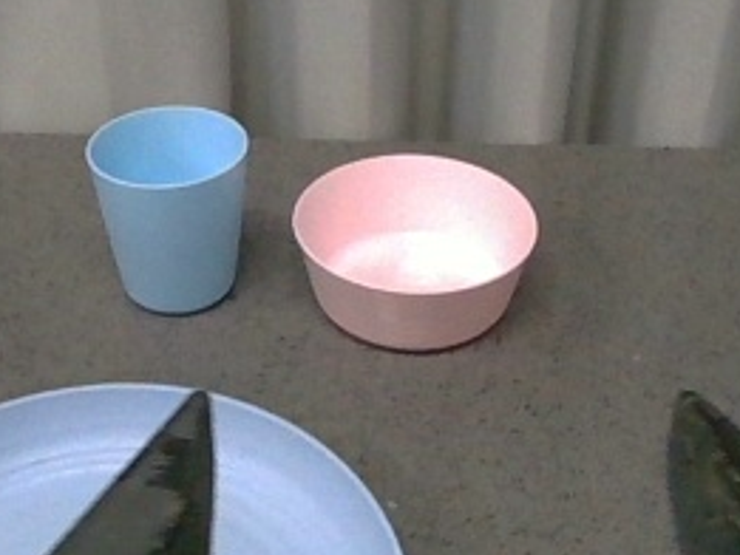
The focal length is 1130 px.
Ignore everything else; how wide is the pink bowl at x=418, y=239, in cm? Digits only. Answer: 11.4
